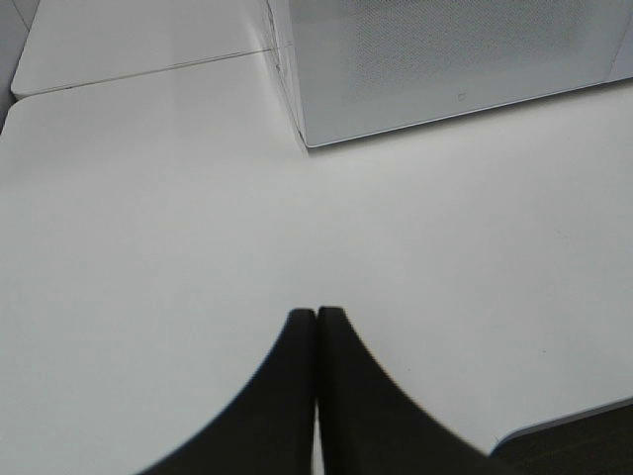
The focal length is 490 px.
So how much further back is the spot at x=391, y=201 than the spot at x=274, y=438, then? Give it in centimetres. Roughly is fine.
42 cm

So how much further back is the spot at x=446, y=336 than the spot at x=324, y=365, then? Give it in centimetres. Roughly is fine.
29 cm

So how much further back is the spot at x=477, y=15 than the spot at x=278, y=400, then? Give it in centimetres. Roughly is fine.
38 cm

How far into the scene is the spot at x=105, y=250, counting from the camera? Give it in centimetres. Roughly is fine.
48 cm

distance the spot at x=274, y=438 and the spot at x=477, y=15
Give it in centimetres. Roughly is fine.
47 cm

